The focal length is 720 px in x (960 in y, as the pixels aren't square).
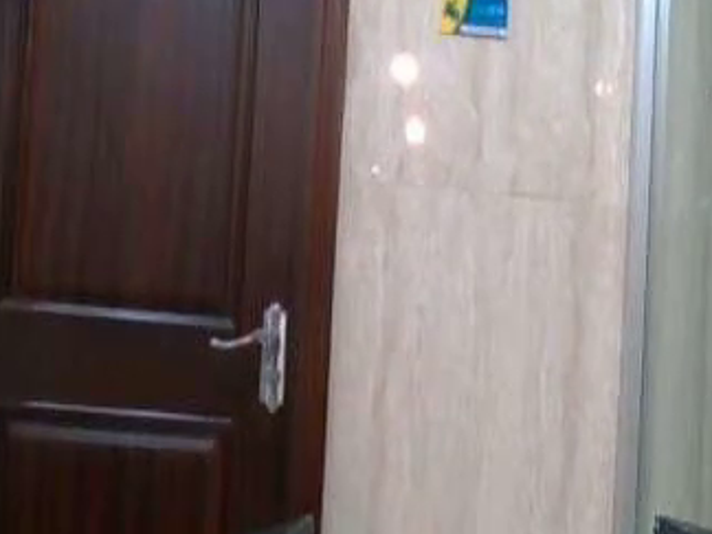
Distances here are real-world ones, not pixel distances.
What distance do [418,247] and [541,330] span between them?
0.797ft

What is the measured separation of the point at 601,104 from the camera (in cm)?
125.6

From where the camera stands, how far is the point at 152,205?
55.68 inches

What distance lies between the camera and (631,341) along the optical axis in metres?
1.197

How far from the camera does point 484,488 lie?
1.227 m

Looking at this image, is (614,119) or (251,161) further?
(251,161)

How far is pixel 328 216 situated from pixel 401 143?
16.1 cm

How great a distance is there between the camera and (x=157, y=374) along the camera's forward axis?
4.578ft

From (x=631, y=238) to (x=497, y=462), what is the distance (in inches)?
14.86

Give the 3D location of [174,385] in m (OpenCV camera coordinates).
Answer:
(-0.330, 0.166, 1.391)

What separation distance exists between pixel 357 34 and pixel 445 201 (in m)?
0.275

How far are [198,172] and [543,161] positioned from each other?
643 millimetres

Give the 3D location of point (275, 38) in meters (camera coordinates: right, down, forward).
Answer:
(-0.145, -0.324, 1.409)

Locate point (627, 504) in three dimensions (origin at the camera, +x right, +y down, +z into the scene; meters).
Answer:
(0.466, 0.305, 1.175)

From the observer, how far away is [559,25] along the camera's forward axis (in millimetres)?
1273

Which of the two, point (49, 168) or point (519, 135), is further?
point (49, 168)

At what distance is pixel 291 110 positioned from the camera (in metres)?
1.397

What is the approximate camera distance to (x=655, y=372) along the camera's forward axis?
1.192m

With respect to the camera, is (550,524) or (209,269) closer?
(550,524)

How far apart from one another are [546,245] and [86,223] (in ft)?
2.797

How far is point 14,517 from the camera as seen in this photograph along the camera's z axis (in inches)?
55.22
